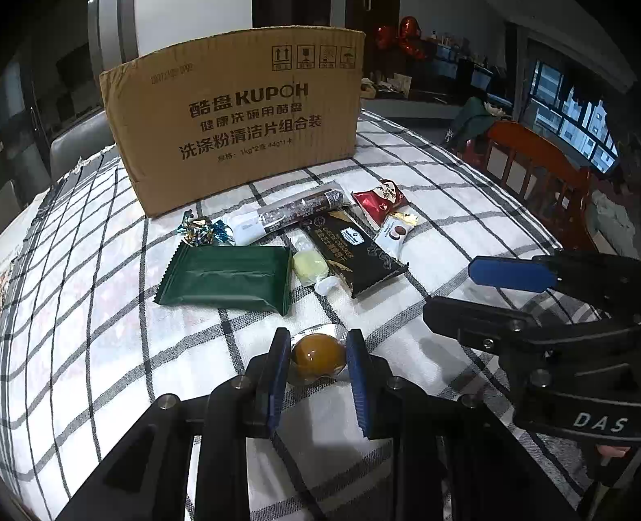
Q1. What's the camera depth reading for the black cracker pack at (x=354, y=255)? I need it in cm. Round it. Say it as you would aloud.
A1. sixteen centimetres

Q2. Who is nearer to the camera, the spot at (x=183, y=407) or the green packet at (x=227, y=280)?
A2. the spot at (x=183, y=407)

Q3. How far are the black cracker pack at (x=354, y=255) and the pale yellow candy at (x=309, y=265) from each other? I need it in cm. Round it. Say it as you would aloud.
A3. three centimetres

